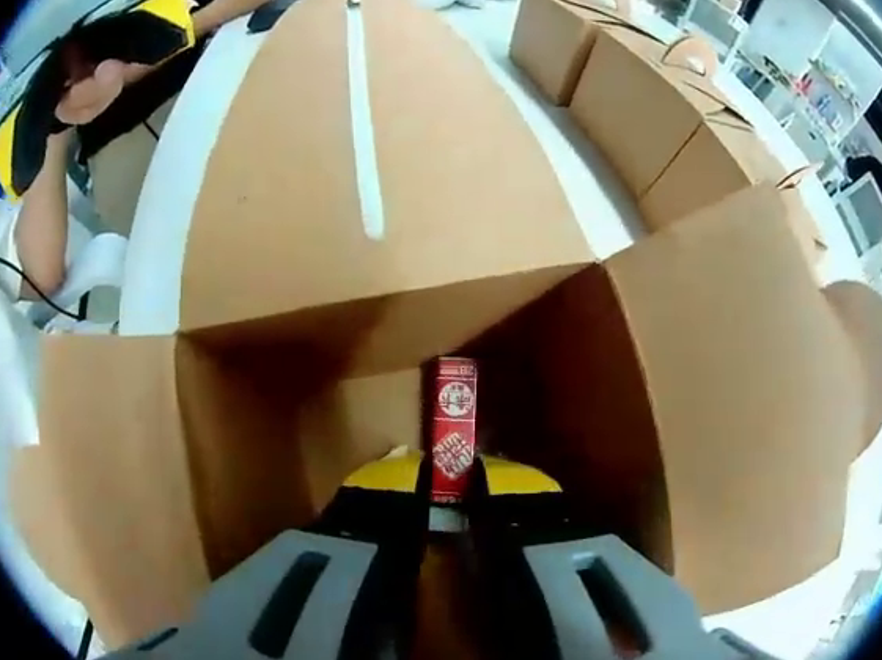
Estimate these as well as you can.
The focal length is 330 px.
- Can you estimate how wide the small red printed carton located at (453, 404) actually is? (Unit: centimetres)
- 1.5 cm
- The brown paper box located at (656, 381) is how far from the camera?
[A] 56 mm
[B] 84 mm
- A
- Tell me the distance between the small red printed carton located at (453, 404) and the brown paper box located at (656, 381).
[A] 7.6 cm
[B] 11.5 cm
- A
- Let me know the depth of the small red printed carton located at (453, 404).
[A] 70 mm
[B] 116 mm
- B
